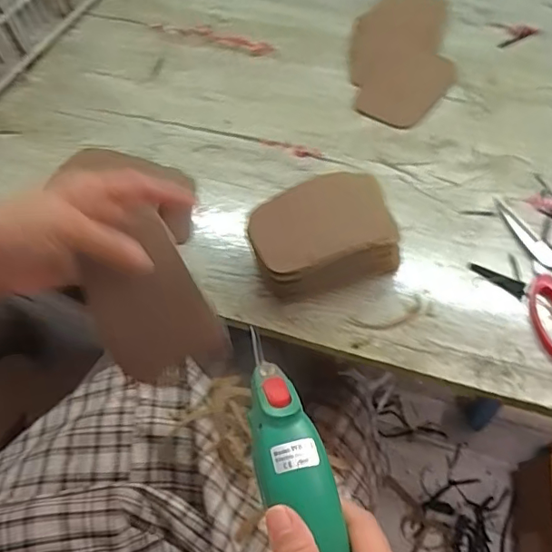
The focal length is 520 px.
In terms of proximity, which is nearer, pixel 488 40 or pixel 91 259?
pixel 91 259

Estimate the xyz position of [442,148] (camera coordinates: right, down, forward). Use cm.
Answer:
(18.2, -13.7, 57.2)

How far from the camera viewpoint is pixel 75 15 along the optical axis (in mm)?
775

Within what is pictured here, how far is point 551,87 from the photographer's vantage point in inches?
24.10

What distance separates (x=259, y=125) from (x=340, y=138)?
0.305 feet

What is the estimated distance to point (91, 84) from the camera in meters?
0.699

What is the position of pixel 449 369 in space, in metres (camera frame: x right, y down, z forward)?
(0.146, 0.078, 0.423)

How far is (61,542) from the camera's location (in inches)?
15.72

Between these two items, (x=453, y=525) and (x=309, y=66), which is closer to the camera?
(x=309, y=66)

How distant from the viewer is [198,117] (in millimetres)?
641

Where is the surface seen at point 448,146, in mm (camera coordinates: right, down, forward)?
(189, -139, 571)

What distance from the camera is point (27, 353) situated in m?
0.797

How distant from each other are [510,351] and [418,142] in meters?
0.264

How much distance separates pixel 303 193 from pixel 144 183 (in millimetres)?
140

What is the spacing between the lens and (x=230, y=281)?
1.659 ft

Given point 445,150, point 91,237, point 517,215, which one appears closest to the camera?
point 91,237

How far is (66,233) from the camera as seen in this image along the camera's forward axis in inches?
13.73

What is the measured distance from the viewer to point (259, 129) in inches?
24.16

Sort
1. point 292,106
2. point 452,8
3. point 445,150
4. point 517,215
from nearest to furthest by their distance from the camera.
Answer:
point 517,215, point 445,150, point 292,106, point 452,8

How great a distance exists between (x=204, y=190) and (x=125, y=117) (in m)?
0.165

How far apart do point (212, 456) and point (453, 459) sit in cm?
60.6

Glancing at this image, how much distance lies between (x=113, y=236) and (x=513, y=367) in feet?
1.079
